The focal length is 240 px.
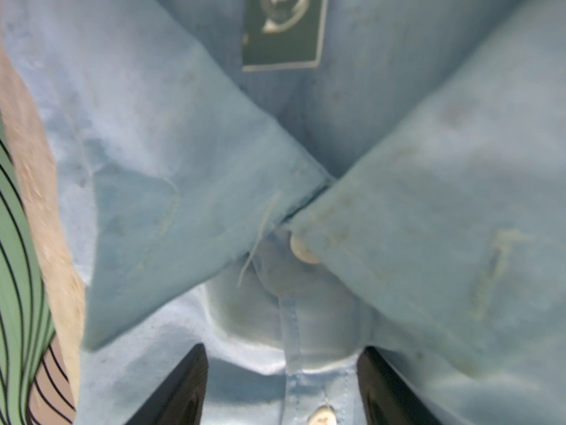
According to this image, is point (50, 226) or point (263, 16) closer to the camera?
point (263, 16)

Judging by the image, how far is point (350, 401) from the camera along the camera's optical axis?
10.4 cm

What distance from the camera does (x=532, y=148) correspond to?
0.064 meters

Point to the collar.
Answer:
[173,220]

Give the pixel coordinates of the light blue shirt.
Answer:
(423, 183)

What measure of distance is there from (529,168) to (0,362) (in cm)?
37.7

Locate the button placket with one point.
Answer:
(288, 323)

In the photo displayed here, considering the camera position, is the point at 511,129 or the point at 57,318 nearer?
the point at 511,129

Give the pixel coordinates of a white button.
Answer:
[303,250]

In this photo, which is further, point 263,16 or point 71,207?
point 71,207

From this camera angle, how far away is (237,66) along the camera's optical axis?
8.5 centimetres

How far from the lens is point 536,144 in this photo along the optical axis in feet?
0.207

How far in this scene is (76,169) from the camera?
134 millimetres

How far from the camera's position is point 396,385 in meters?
0.070

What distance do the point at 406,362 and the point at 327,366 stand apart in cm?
3.2

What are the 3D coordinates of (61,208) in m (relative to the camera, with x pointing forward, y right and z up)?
(0.148, -0.140, 0.002)

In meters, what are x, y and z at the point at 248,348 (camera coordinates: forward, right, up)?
(0.108, -0.016, -0.059)

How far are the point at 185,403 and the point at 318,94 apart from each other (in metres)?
0.101

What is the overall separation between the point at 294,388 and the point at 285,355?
1.7 centimetres

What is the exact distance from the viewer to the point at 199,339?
0.121 meters

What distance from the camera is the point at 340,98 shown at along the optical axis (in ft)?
0.258
